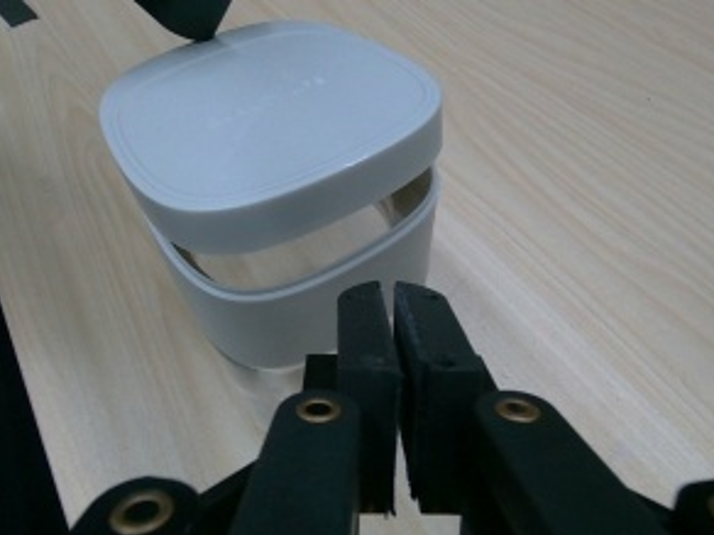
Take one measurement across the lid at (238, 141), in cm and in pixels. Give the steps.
Physical size ≈ 7.2 cm
Opposite edges: (127, 178), (429, 78)
Size in pixels = sqrt((429 - 127)^2 + (178 - 78)^2) = 318 px
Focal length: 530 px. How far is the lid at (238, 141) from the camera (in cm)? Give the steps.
Depth = focal length * physical size / size in pixels = 530 * 7.2 / 318 = 12.0 cm
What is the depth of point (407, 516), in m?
0.19
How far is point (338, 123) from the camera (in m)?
0.12
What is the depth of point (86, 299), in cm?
24.5
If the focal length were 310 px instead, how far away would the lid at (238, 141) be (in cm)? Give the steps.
Depth = focal length * physical size / size in pixels = 310 * 7.2 / 318 = 7.0 cm
